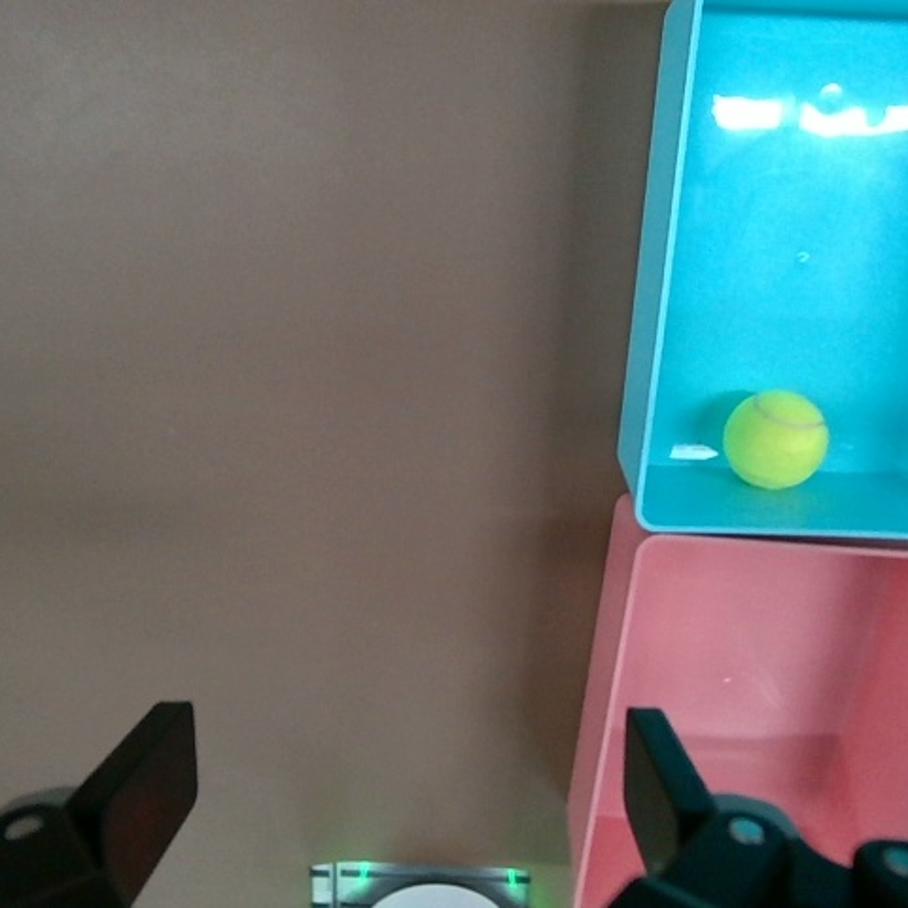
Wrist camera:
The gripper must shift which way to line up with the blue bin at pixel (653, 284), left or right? right
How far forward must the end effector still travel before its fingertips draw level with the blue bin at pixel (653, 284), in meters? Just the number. 0.281
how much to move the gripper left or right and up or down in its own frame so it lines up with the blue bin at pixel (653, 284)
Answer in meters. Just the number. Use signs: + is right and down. (0.124, -0.129)
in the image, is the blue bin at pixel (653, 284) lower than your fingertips no
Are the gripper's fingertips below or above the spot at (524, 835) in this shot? above
